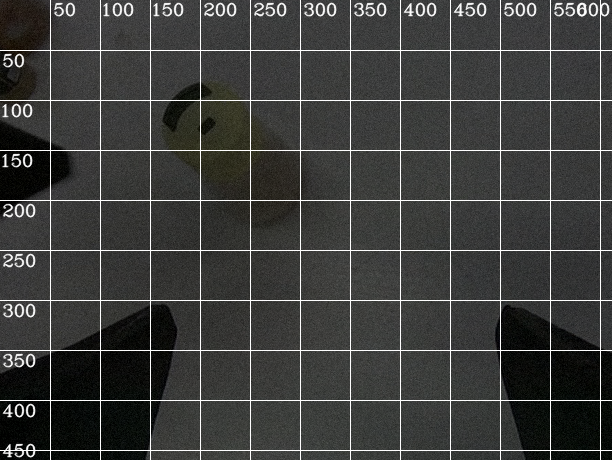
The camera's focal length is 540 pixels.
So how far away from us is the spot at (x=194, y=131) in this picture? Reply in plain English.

It's roughly 291 mm from the lens.

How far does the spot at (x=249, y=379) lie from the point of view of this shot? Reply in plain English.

359 mm or so.

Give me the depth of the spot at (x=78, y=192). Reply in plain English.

Roughly 422 mm.

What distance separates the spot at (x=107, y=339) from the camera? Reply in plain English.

116 mm from the camera.

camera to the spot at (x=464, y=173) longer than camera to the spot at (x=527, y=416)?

Yes.

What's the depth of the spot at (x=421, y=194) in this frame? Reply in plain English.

About 361 mm from the camera.

